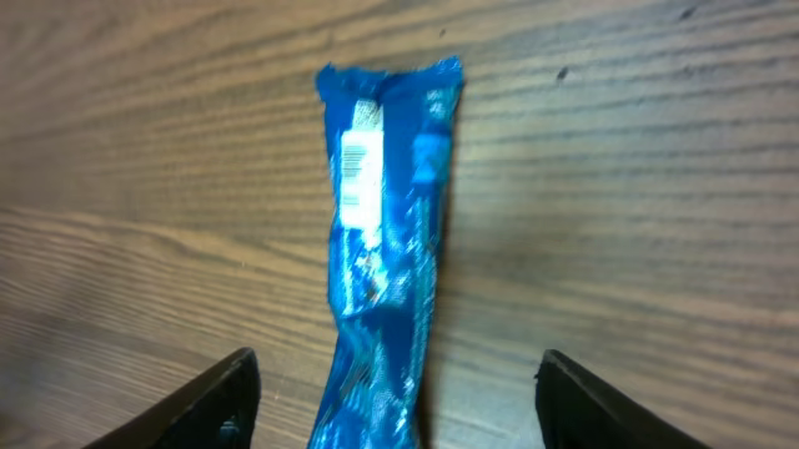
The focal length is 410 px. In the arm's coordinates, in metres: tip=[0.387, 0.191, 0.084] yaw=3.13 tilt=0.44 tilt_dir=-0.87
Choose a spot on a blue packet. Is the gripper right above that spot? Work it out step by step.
Blue packet: at (390, 111)
Spot straight below the gripper: (457, 279)
Error right in the image ≈ -0.026 m
Error up in the image ≈ 0.073 m
Image right, in the arm's axes = (cos(yaw), sin(yaw)) = (cos(3.13), sin(3.13)) = (-1.000, 0.012)
Image up, in the arm's axes = (-sin(yaw), cos(yaw)) = (-0.012, -1.000)
Move = error right × image right + error up × image up = -0.026 × (-1.000, 0.012) + 0.073 × (-0.012, -1.000) = (0.025, -0.073) m
Target = tip + move = (0.387, 0.191) + (0.025, -0.073) = (0.412, 0.118) m
Distance to move = √(0.025² + (-0.073)²) = 0.077 m
Lined up (within 0.02 m)? 0.077 ≥ 0.02, so no
